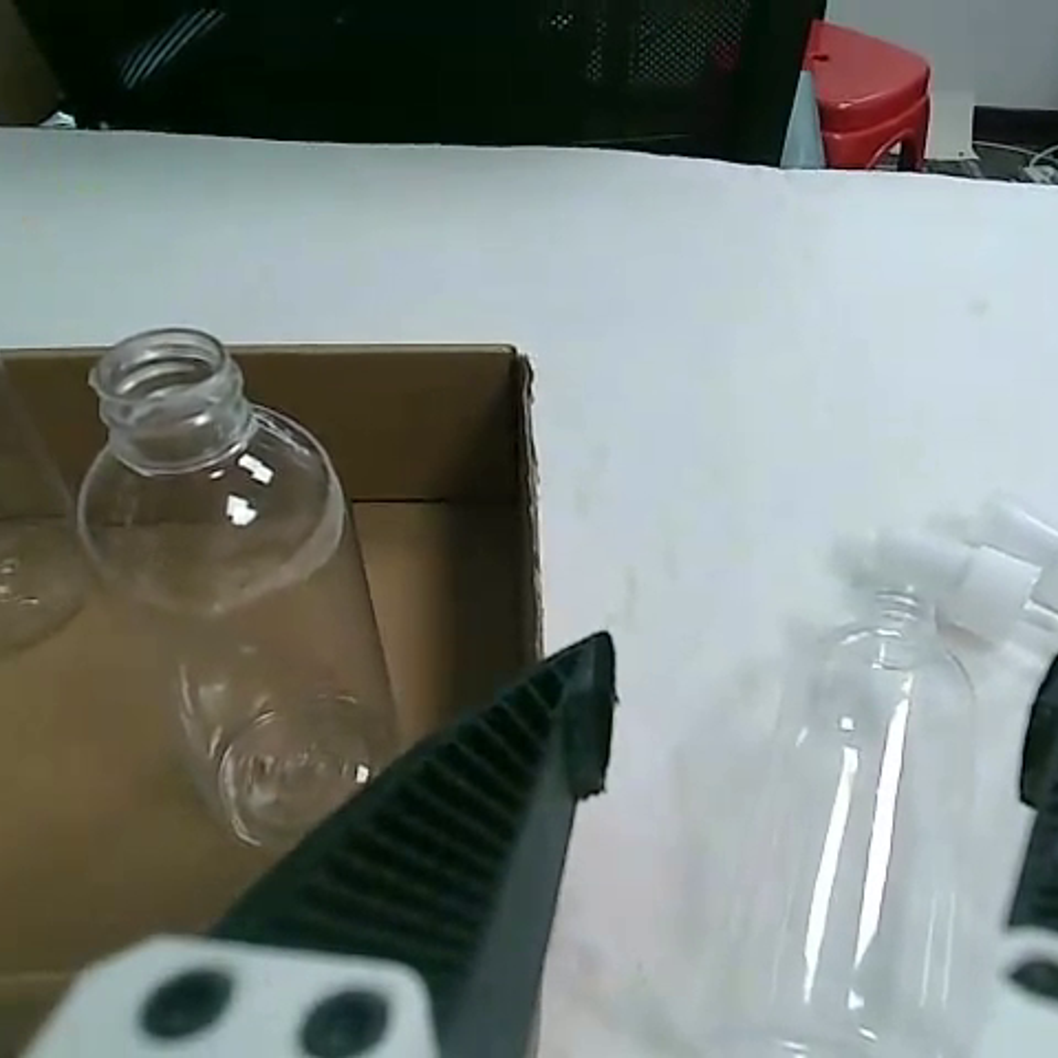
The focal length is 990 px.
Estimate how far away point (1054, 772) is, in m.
0.10
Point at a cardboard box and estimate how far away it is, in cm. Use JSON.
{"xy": [87, 847], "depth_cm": 21.9}
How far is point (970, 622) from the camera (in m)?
0.29
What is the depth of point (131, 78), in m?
0.61
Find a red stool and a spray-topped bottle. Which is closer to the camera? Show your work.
Red stool: at (869, 82), depth: about 148.6 cm
Spray-topped bottle: at (840, 959), depth: about 22.3 cm
Compare the depths: 22.3 < 148.6
Closer: spray-topped bottle
